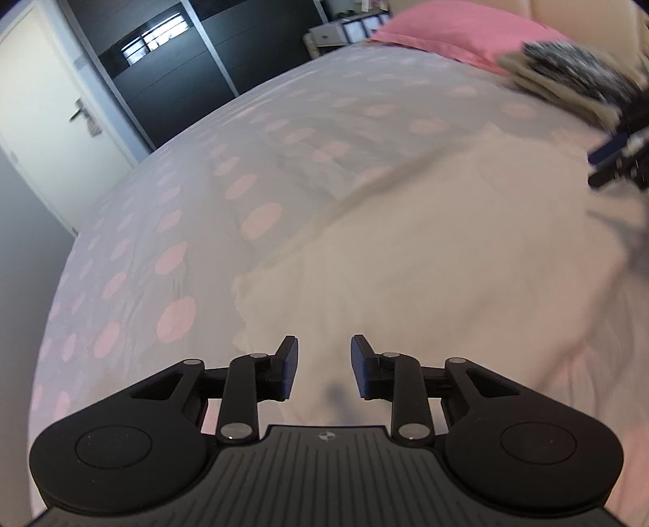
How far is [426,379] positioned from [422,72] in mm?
862

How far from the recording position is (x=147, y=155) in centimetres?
186.2

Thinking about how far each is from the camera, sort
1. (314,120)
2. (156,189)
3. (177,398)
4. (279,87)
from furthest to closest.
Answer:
(279,87) > (156,189) > (314,120) > (177,398)

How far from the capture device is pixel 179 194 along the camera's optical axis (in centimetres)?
66.4

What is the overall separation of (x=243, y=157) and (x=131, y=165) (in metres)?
1.824

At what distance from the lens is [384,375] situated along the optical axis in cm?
10.2

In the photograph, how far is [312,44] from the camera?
68.56 inches

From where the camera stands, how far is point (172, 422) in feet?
0.194

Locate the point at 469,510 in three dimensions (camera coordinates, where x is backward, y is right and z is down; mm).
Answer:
(-37, 26, 43)

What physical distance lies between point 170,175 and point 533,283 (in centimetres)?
92.7

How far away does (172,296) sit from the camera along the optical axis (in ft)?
1.342

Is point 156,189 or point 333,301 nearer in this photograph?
point 333,301

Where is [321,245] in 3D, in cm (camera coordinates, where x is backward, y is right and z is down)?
(-35.8, -0.7, -3.2)

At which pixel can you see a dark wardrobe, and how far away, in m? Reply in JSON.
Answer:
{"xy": [162, 60], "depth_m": 1.527}

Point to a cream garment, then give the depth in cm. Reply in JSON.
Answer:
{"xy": [426, 251], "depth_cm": 29.7}

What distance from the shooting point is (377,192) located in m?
0.387

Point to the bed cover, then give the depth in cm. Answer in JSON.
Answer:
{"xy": [170, 227], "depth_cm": 56.2}

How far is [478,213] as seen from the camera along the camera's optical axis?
30.2 cm

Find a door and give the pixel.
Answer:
[48, 114]

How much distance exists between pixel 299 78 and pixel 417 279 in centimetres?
109.7

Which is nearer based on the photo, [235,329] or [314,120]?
[235,329]
